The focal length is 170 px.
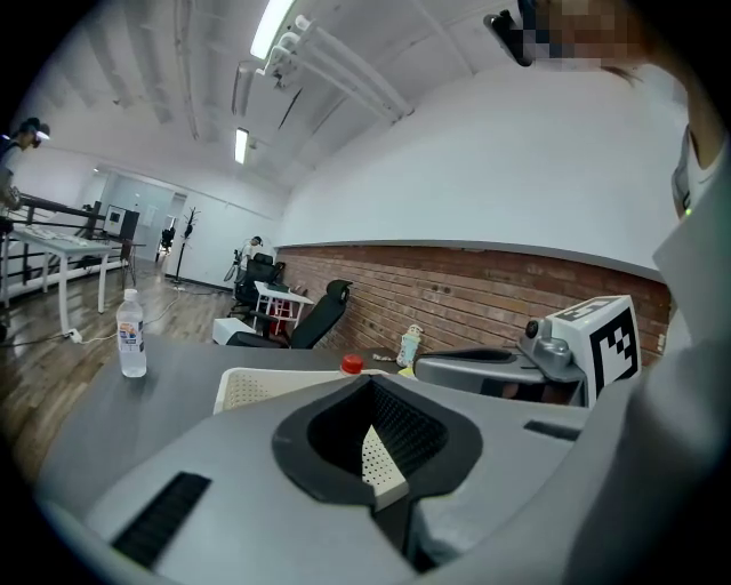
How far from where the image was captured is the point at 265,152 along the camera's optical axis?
2.73 m

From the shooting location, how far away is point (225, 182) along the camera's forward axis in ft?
10.24

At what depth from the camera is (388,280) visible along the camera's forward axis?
119.8 cm

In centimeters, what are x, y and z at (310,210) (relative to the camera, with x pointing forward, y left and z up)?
(243.8, 87.1, 122.1)

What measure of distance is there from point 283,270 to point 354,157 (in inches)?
97.58

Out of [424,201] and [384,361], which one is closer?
[384,361]

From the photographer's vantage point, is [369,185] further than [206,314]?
No

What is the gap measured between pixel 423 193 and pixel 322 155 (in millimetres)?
2749

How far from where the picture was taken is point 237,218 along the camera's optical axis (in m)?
3.53

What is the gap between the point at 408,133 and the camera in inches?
45.57

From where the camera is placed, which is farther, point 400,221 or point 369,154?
point 369,154

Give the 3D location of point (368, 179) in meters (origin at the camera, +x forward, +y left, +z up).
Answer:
(1.426, -0.013, 1.015)

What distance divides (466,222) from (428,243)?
251 millimetres

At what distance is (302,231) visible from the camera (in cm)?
249.2

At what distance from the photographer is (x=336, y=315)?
107.8cm

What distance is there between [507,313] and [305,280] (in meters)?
2.23

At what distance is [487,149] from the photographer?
2.177 ft
